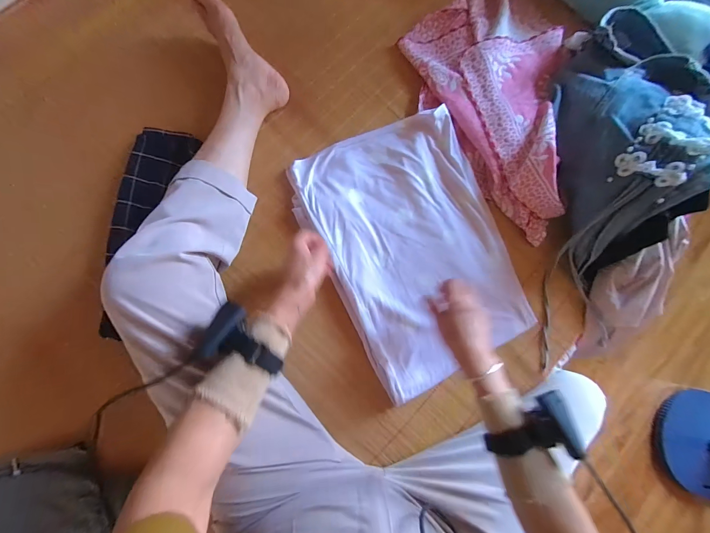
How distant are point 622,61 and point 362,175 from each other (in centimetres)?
51.5

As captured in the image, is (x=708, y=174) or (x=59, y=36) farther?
(x=59, y=36)

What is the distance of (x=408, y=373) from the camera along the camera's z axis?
1.794 ft

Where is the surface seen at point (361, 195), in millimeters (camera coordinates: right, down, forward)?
(11, -131, 567)

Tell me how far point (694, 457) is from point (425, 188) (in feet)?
4.51

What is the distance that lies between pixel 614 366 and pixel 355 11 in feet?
4.12

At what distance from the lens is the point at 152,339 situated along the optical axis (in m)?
0.36

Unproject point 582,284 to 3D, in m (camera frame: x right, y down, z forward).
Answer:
(0.442, 0.034, 0.600)

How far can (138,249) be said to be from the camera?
1.247 feet

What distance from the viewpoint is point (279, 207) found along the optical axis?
56.8 cm

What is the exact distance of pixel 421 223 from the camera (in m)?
0.58

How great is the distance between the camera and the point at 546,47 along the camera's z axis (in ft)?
2.10

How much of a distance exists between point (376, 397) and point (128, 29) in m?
0.83

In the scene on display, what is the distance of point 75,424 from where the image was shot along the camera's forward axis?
20.41 inches

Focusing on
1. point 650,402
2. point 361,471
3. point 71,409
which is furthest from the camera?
point 650,402

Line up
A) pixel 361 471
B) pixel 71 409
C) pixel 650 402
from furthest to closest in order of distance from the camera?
1. pixel 650 402
2. pixel 71 409
3. pixel 361 471

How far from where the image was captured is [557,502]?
1.098ft

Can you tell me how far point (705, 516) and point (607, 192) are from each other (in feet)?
4.24

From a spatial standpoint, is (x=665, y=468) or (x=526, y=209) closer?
(x=526, y=209)

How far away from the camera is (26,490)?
45.9 centimetres

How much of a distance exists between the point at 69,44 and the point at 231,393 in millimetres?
699

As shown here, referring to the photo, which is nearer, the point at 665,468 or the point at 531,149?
the point at 531,149

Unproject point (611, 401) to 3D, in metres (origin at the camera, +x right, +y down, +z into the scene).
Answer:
(0.886, 0.465, 1.066)
